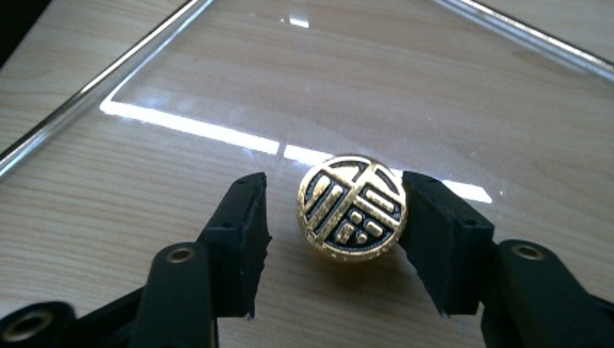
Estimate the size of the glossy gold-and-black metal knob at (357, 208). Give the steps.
Physical size ≈ 2.8 cm
Edges: (299, 208), (406, 208)
Size in the image = 406 - 299 = 107 px
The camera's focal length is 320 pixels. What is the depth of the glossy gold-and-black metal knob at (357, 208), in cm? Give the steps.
Distance from the camera = focal length * physical size / size in the image = 320 * 2.8 / 107 = 8.4 cm
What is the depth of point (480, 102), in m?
0.14
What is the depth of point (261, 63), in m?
0.15
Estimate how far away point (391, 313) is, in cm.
11.0
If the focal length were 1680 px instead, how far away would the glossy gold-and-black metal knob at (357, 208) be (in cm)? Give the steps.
Distance from the camera = focal length * physical size / size in the image = 1680 * 2.8 / 107 = 44.0 cm
